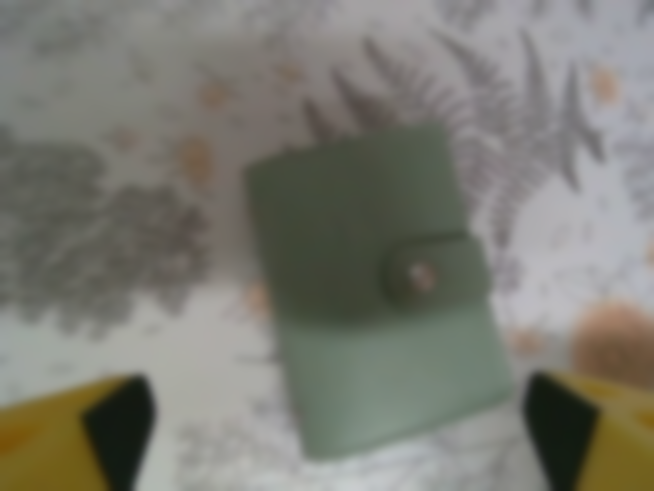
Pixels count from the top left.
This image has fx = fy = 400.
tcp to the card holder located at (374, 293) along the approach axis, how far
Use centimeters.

4.7 cm

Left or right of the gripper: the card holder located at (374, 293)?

right

